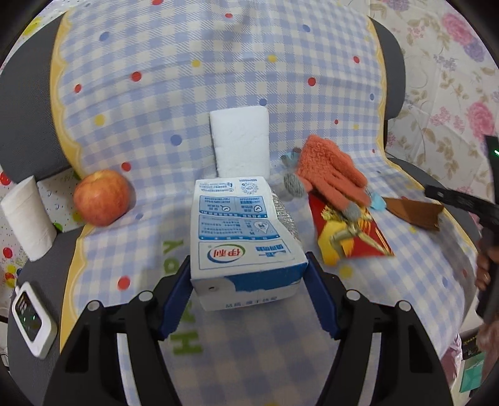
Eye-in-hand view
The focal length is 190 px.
1. Could you tell me whether the blue-and-white carton at pixel (246,259) would fit into a gap 3.9 cm wide? Write 1 for yes and 0 for no.
0
2. How long would a straight line from the apple at pixel (101,198) to the blue-and-white carton at pixel (246,259) be?
~19 cm.
3. From this vantage point, how far off is the blue-and-white carton at pixel (246,259)?
~10 cm.
